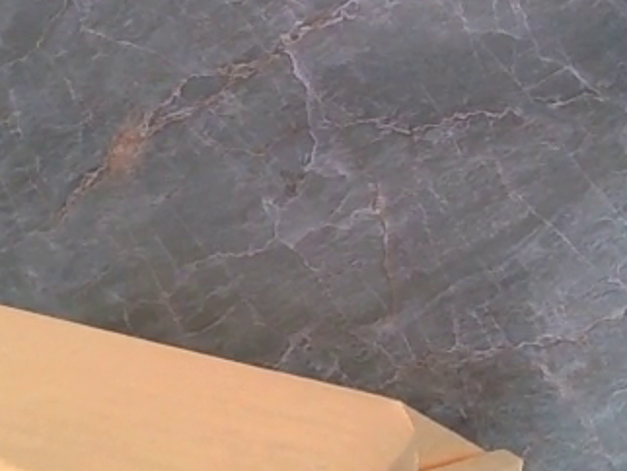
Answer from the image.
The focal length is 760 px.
Is the point at 573,279 at less than 42 centimetres from the camera? Answer: yes
What's the distance to the point at 411,80 from the camera position? Round it. Spell it out. Answer: twenty-three centimetres
distance from camera to the point at 363,269? Round it. Spell it out. Answer: twenty-three centimetres
Along the viewing direction, how far away is the point at 154,32? Round it. Spell it out. Answer: twenty-five centimetres
